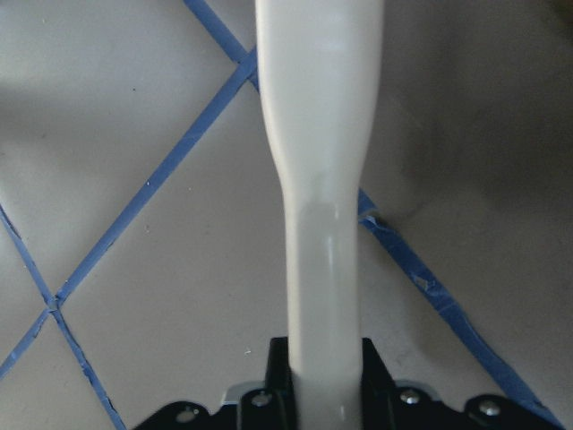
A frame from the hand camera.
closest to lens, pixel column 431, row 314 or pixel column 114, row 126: pixel column 431, row 314
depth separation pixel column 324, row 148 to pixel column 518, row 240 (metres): 0.04
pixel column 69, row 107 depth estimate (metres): 0.30
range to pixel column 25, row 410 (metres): 0.36
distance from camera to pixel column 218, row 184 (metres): 0.25
